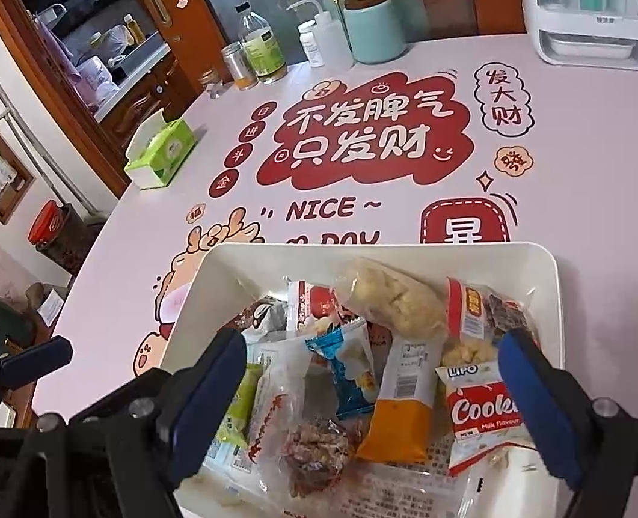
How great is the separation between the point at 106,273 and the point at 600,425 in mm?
675

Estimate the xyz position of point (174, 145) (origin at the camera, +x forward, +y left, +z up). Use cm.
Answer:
(64.6, 28.5, 21.1)

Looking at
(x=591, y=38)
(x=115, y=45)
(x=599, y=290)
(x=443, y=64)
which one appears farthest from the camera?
(x=115, y=45)

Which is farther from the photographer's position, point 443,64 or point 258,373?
point 443,64

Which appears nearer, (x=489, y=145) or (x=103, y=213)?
(x=489, y=145)

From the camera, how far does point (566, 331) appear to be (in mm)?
263

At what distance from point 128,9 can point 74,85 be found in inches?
38.43

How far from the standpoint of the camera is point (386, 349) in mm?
284

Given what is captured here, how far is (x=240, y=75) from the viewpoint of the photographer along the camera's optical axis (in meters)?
0.755

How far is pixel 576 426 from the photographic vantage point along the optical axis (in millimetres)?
63

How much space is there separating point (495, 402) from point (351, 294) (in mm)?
126

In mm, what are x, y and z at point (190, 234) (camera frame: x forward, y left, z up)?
(531, 195, 35)

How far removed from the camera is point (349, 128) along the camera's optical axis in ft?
1.767

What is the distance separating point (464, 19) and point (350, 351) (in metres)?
0.729

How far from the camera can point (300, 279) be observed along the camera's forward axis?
14.20 inches

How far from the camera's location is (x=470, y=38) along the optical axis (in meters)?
0.598

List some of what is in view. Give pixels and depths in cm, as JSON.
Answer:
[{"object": "white tray", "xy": [551, 298], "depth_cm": 22.0}, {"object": "red Cookie pack", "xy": [483, 411], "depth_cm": 20.0}, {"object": "orange pack", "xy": [401, 411], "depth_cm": 22.3}]

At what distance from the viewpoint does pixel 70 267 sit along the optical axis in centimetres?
137.0
